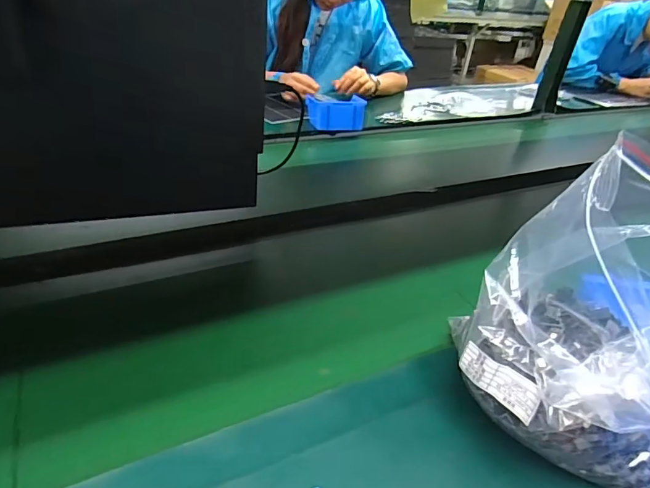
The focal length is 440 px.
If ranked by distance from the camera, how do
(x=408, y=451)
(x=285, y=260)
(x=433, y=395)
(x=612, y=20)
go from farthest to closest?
1. (x=612, y=20)
2. (x=285, y=260)
3. (x=433, y=395)
4. (x=408, y=451)

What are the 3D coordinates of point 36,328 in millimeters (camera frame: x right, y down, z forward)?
(-307, 90, 467)

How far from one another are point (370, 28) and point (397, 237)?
0.957 m

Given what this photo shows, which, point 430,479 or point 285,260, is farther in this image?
point 285,260

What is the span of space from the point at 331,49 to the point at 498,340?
48.88 inches

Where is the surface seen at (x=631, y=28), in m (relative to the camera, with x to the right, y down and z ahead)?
(1.242, -0.874, 1.777)

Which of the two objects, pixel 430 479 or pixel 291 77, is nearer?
pixel 430 479

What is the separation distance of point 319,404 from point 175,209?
369 mm

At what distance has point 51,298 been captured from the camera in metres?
0.494

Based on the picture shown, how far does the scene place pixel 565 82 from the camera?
1.810 m

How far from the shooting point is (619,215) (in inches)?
12.65

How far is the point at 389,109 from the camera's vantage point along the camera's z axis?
1.472 m

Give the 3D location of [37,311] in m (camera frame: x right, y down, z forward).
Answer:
(-0.311, 0.073, 0.475)

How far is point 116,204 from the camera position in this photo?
0.598m

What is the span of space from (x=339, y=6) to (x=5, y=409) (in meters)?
1.337

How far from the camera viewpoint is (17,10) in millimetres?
375

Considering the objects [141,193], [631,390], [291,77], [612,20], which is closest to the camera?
[631,390]

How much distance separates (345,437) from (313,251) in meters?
0.351

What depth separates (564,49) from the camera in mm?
1277

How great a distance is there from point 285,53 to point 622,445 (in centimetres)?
127.5

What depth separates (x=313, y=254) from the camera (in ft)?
2.325

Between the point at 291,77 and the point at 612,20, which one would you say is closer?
the point at 291,77

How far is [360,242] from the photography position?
72.0 cm
